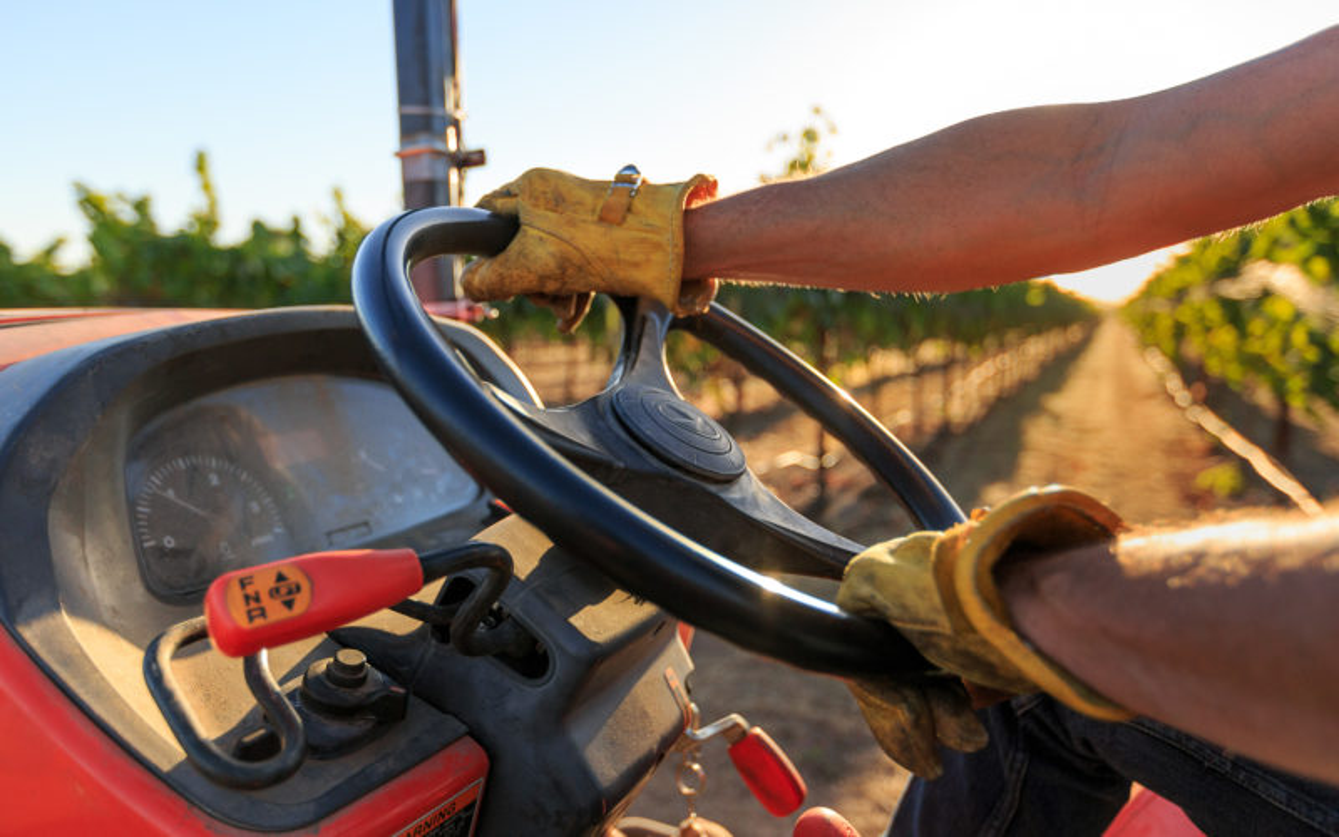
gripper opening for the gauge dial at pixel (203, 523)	0.100 m
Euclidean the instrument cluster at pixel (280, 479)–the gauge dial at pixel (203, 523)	0.071 m
